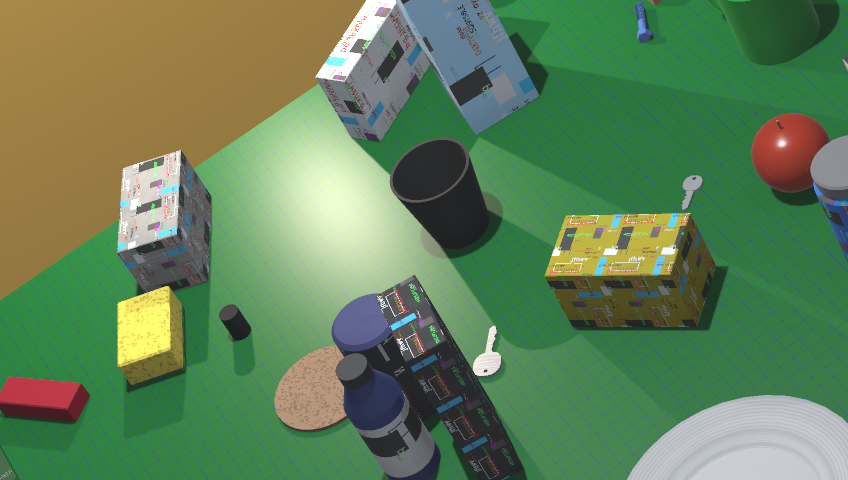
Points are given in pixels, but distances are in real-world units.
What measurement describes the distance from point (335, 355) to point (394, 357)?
0.171 metres

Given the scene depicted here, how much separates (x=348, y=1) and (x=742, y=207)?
0.737 m

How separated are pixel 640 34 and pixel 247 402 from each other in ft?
1.745

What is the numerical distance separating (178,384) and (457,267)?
11.63 inches

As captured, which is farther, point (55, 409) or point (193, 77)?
point (193, 77)

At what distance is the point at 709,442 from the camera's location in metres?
2.670

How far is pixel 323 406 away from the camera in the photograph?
2.889m

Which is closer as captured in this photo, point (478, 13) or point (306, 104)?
point (478, 13)

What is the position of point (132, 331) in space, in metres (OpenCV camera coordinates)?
(-0.283, 0.089, 3.008)

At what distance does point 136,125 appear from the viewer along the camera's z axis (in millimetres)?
3405

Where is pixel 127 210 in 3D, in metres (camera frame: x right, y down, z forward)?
(-0.294, -0.029, 3.073)

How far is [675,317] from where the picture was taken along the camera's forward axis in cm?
277.5

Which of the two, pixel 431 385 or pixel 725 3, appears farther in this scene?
pixel 725 3

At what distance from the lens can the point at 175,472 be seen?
2.914 m

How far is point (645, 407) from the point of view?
2738 mm

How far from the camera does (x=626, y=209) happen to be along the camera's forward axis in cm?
290.9

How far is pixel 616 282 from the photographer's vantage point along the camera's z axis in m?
2.760
